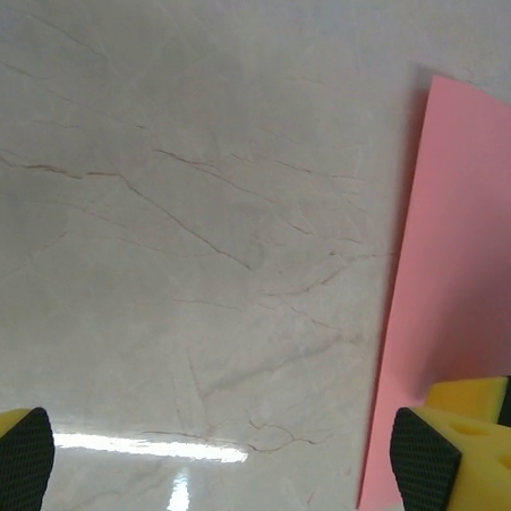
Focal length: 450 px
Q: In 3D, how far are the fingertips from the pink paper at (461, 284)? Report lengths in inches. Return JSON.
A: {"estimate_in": 6.9}
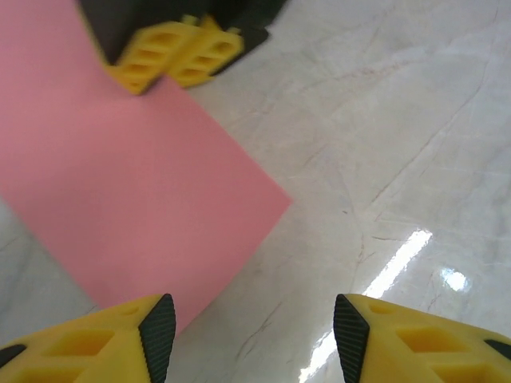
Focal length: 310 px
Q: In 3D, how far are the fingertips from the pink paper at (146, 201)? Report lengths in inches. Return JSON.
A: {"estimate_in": 3.3}
